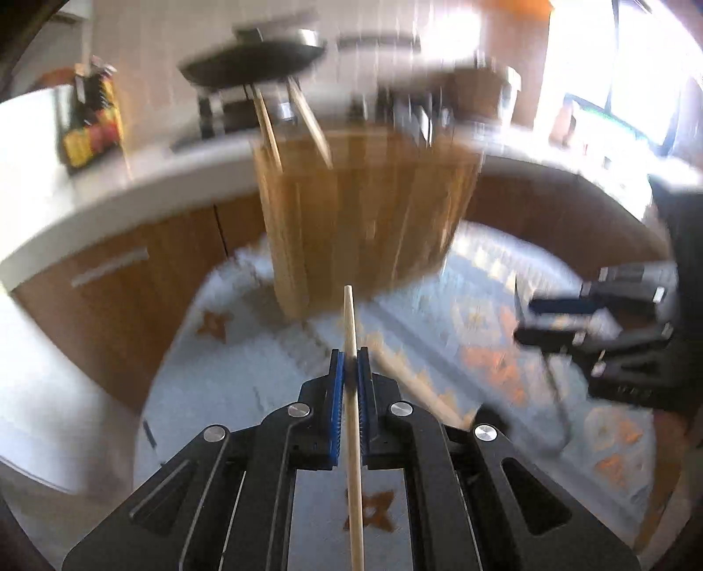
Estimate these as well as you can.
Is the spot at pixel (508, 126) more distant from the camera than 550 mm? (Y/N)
Y.
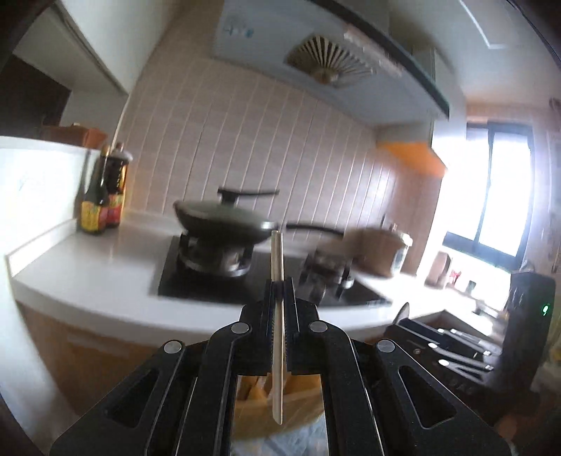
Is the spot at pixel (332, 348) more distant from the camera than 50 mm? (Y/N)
Y.
